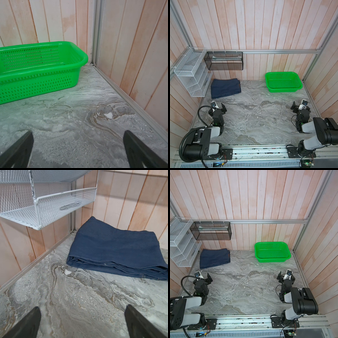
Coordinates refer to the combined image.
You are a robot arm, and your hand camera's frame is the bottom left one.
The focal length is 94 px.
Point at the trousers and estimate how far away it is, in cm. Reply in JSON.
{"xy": [111, 251], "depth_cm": 34.2}
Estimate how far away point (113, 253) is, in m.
0.326
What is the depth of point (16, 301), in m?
0.206
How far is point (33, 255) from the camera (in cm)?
36.1
